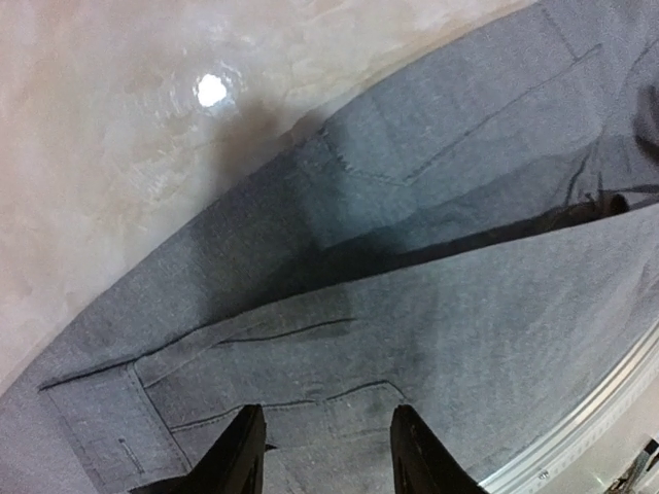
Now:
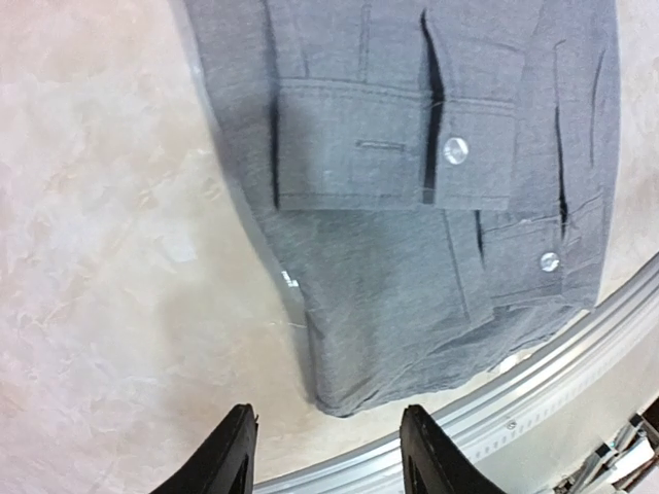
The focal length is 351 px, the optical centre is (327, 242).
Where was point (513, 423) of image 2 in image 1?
[544, 473]
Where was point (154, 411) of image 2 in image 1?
out of view
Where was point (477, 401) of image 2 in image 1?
[501, 470]
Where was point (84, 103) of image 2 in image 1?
[26, 323]
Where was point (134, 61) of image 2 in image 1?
[52, 280]
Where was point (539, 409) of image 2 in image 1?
[571, 451]
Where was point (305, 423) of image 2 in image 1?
out of view
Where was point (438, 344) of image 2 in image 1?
hidden
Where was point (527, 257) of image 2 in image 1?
hidden
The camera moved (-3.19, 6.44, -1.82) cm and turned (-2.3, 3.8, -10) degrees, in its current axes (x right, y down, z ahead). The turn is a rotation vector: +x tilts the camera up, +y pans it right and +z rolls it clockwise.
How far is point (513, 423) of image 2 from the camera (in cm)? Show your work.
Same point in image 1: (544, 473)
Lens distortion: too large to triangulate
Depth ≈ 28.7 cm
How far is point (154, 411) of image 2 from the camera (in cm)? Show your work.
Same point in image 1: out of view, so can't triangulate
Depth ≈ 18.3 cm
